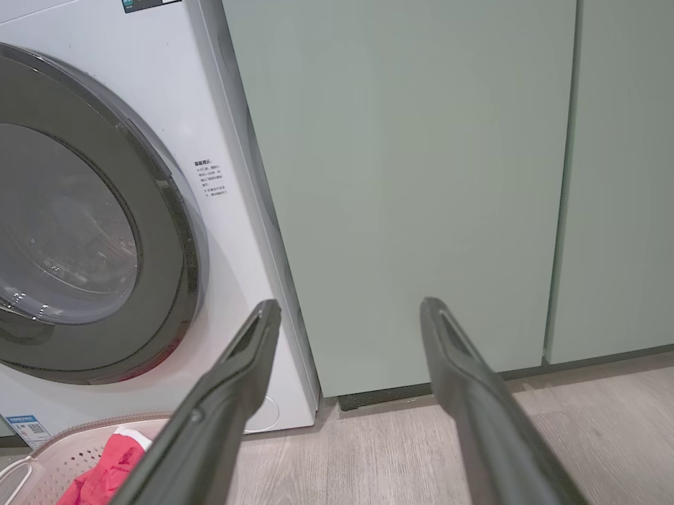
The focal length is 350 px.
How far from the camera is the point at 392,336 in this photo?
0.600m

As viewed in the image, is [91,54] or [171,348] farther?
[171,348]

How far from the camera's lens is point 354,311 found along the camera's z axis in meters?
0.581

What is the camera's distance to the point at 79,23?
0.421 meters

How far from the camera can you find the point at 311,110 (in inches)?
18.38

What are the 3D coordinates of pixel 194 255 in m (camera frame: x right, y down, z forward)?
(-0.194, 0.005, 0.487)

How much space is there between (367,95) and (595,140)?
32.3 cm

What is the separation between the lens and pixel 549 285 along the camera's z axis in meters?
0.567

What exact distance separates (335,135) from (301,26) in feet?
0.417

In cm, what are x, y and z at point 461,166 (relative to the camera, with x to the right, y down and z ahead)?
(17.5, -11.9, 49.4)

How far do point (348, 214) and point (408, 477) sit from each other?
18.00 inches

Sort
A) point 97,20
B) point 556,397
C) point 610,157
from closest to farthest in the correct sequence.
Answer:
1. point 97,20
2. point 610,157
3. point 556,397

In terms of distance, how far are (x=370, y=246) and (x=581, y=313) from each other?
1.314 feet

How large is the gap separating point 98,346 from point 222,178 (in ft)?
1.132

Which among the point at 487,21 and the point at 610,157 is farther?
the point at 610,157

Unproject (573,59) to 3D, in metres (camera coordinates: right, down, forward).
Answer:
(0.306, -0.249, 0.451)

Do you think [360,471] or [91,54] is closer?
[91,54]

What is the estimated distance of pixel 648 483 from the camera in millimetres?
470

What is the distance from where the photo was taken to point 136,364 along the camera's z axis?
546mm

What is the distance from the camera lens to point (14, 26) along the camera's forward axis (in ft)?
1.382

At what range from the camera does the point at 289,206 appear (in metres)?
0.514

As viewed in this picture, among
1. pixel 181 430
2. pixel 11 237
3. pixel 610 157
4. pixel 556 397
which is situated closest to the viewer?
pixel 181 430

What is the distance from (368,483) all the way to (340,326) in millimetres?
278
